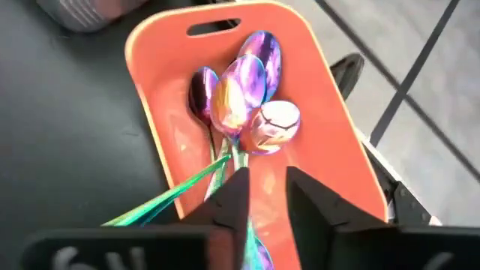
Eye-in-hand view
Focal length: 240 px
pointing line of jaws within 24 mm of the iridescent spoon at (202,85)
Format: JSON
Answer:
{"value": false}
Give the horizontal offset in the image from the fingertips to the orange bin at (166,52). Use millimeters. Format: JSON Use signs: + is right.
Answer:
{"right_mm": -66}
Estimate the distance from the camera to the orange bin. Use millimeters. Format: JSON
Answer:
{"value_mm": 172}
Compute the distance along the gripper's forward axis from the finger tips to the iridescent spoon at (202,85). Use millimeters. Format: JSON
Answer:
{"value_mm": 120}
